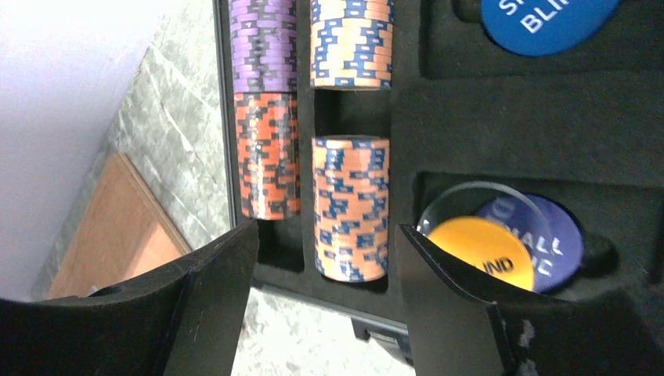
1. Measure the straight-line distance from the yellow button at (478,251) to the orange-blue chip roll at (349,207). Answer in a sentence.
The real-world distance between the yellow button at (478,251) and the orange-blue chip roll at (349,207) is approximately 60 mm.
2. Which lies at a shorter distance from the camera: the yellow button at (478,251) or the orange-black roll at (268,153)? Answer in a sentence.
For the yellow button at (478,251) versus the orange-black roll at (268,153), closer to the camera is the yellow button.
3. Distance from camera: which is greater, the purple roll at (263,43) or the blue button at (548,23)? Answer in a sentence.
From the camera's viewpoint, the farther of the purple roll at (263,43) and the blue button at (548,23) is the purple roll.
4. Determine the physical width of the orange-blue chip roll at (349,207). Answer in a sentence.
Width-wise, the orange-blue chip roll at (349,207) comes in at 36 mm.
